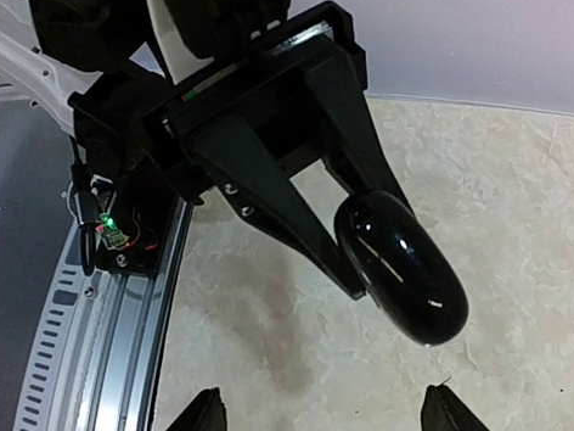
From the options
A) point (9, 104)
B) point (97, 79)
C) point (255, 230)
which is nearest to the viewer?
point (97, 79)

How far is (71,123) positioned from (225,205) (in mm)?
174

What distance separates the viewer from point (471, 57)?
0.483 metres

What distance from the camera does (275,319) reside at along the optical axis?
0.352 meters

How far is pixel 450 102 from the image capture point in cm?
48.7

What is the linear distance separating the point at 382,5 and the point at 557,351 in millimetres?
420

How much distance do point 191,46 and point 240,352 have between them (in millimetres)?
278

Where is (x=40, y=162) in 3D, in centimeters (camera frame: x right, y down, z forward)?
(-32.0, -6.4, 47.1)

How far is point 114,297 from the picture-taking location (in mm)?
368

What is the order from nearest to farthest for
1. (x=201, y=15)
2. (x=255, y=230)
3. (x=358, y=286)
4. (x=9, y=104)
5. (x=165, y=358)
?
(x=201, y=15) < (x=358, y=286) < (x=165, y=358) < (x=255, y=230) < (x=9, y=104)

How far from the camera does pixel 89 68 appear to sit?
23.4cm

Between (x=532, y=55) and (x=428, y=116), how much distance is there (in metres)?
0.181

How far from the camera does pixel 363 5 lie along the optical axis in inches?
17.44

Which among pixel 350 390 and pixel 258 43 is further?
pixel 350 390

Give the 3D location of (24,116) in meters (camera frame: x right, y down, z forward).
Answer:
(-0.396, -0.142, 0.527)

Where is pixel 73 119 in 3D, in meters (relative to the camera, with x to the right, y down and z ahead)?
(-0.177, -0.076, 0.305)

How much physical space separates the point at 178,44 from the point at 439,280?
0.120 meters

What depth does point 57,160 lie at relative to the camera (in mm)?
470

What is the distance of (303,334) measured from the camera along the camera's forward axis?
34.3 cm

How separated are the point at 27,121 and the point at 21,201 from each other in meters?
0.155

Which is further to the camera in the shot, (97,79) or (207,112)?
(97,79)

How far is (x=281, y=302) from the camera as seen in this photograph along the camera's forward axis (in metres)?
0.361
